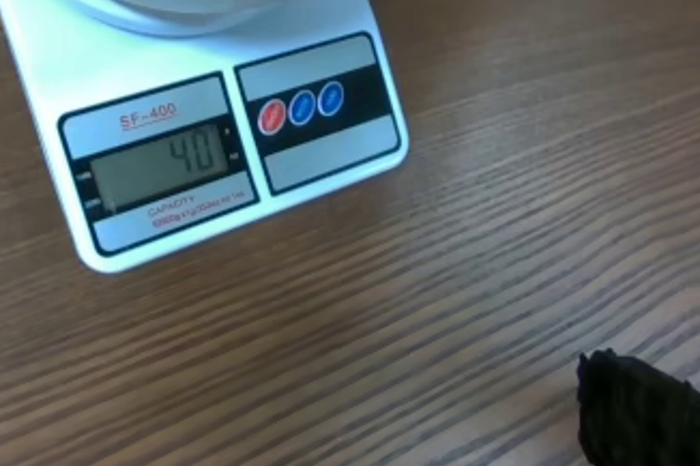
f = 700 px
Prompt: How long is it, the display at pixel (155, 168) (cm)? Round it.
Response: 5 centimeters.

